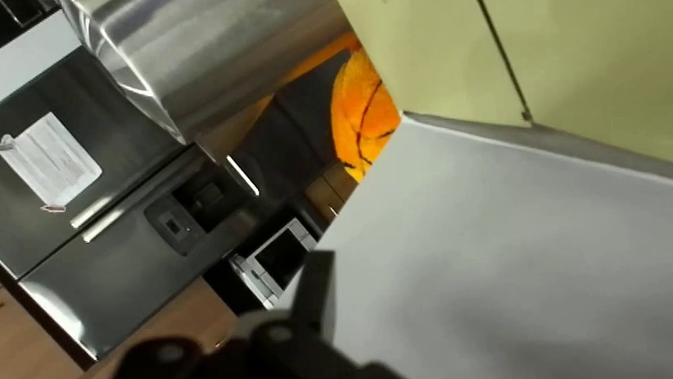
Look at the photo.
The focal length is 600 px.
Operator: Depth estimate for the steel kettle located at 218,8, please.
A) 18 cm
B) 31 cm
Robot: B)
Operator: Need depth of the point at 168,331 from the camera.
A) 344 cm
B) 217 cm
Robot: B)
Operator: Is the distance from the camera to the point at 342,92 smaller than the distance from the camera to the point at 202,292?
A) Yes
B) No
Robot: A)
